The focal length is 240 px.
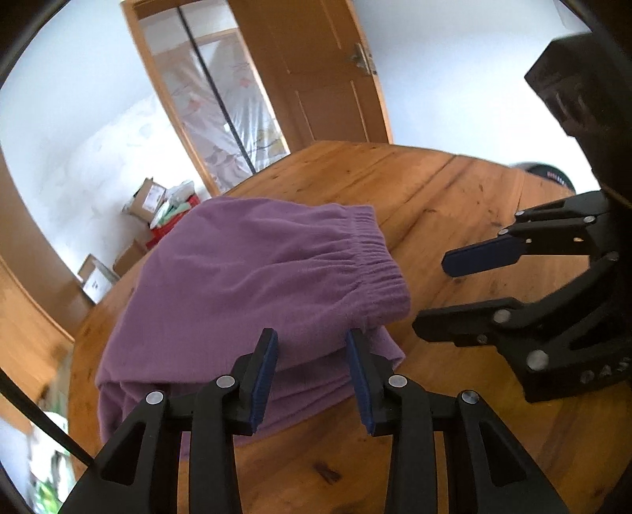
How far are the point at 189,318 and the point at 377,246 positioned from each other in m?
0.155

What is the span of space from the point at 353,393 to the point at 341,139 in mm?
1515

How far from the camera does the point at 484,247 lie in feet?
0.439

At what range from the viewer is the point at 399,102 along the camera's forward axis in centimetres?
112.1

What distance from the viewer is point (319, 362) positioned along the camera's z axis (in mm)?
153

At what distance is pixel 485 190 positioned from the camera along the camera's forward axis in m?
0.246

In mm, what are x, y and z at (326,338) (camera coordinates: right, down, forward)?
(7, 37, 133)

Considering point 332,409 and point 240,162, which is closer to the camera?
point 332,409

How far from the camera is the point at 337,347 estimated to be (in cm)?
13.5

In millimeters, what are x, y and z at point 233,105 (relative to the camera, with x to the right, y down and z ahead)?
(-598, -1233, 1431)

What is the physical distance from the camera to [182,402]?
67 millimetres

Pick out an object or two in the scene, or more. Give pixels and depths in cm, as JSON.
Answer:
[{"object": "folded purple garment", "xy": [253, 293], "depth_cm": 17.5}, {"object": "desk", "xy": [435, 198], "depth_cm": 26.5}]

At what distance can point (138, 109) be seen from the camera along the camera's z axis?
32.30 inches

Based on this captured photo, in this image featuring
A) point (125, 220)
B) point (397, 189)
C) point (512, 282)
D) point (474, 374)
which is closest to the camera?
point (474, 374)

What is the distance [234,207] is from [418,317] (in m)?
0.218

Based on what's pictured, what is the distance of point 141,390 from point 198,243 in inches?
5.76

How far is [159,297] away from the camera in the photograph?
0.179m

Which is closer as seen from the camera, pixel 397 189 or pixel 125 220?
pixel 397 189
